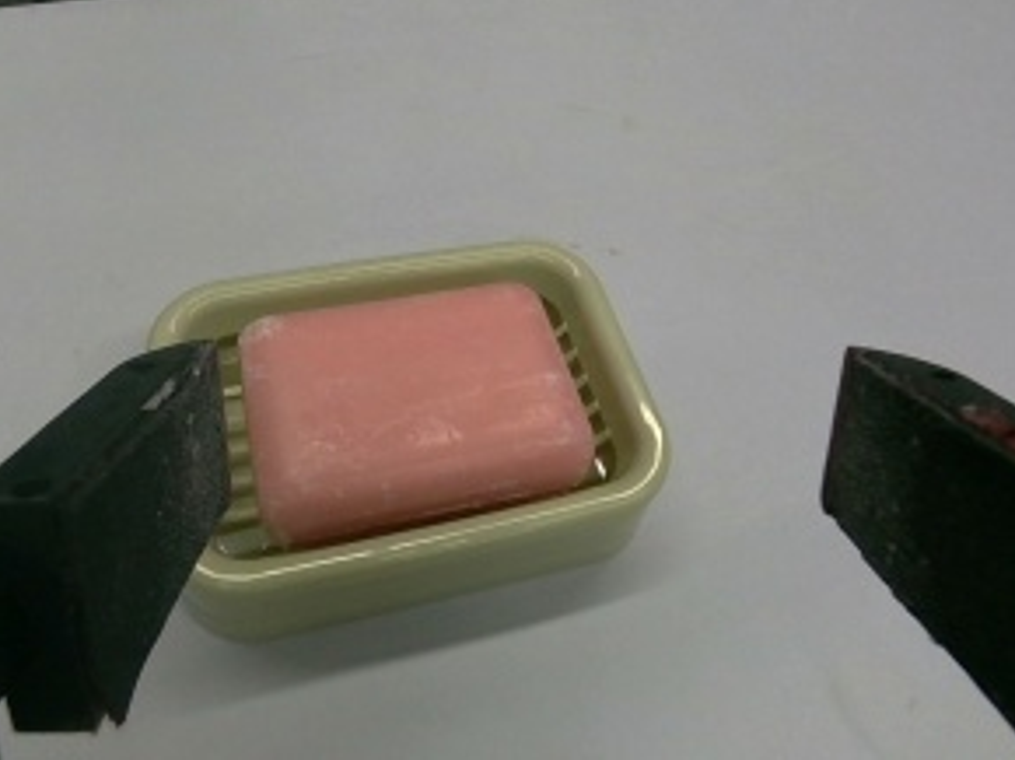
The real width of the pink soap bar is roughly 5 cm.
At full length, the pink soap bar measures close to 7 cm.
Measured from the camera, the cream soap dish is 18 cm away.
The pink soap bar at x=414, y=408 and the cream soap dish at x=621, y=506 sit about 5 cm from each other.
